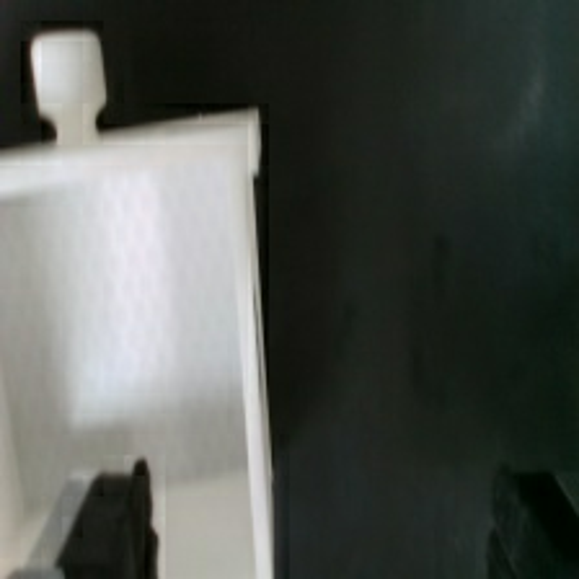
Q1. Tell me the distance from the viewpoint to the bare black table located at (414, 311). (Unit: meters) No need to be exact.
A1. 0.17

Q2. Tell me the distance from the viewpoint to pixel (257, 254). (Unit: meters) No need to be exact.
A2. 0.16

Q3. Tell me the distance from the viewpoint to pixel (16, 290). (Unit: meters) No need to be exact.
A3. 0.16

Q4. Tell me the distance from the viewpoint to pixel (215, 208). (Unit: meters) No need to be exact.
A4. 0.16

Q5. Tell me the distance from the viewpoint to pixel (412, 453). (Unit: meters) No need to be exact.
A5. 0.18

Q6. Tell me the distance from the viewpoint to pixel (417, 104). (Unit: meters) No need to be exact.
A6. 0.16

